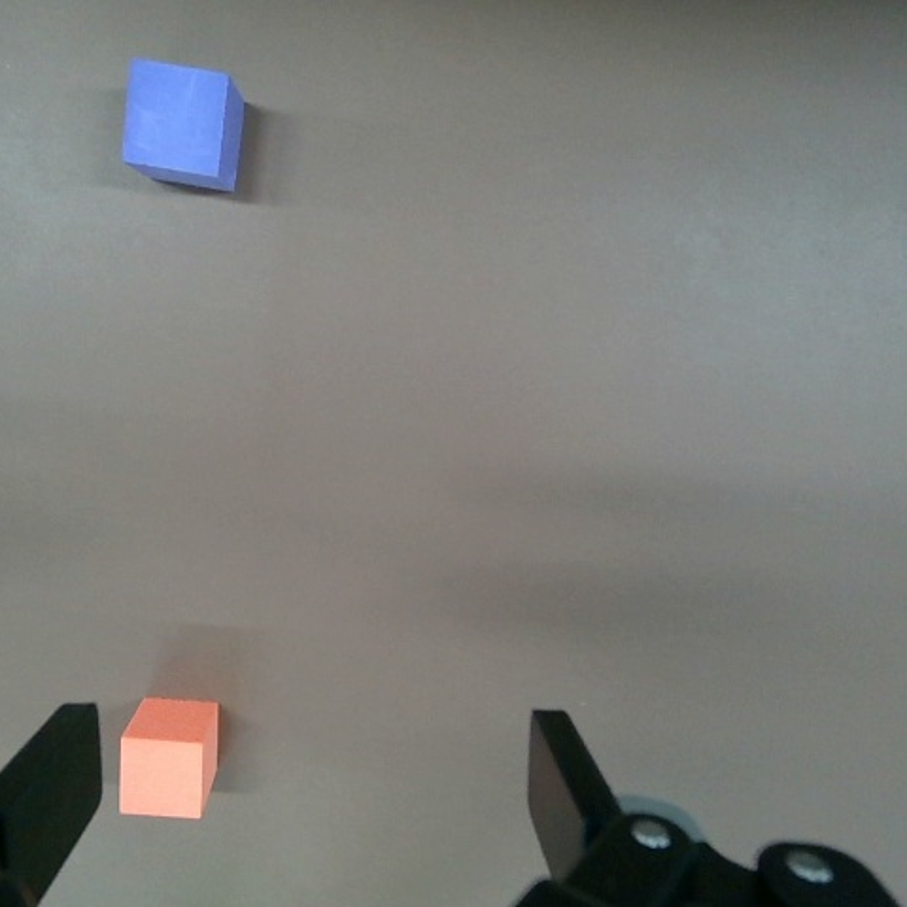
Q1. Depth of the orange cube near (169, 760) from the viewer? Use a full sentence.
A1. In camera coordinates, the orange cube near (169, 760) has a depth of 53.4 cm.

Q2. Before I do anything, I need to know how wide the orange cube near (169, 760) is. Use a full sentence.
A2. In reality, the orange cube near (169, 760) is 7.7 cm wide.

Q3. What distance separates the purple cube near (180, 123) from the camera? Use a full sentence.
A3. The depth of the purple cube near (180, 123) is 44.1 cm.

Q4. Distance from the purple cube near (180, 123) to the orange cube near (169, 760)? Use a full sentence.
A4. In the real scene, the orange cube near (169, 760) and the purple cube near (180, 123) are separated by 43.6 cm, point to point.

